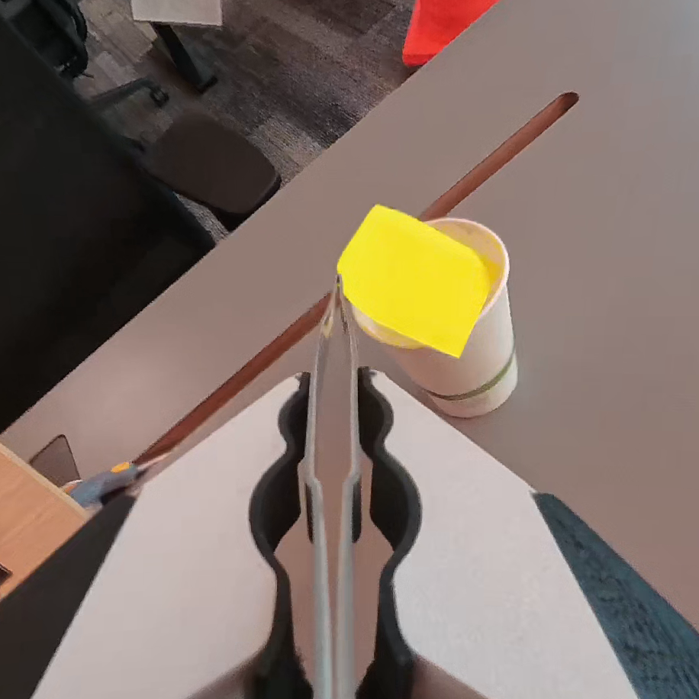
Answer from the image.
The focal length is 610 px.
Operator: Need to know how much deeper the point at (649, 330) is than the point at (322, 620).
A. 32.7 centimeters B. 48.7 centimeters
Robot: A
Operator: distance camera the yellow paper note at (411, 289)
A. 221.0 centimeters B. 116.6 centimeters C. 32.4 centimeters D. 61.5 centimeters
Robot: C
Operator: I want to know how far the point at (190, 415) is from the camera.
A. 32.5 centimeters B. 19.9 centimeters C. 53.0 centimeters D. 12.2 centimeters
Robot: C
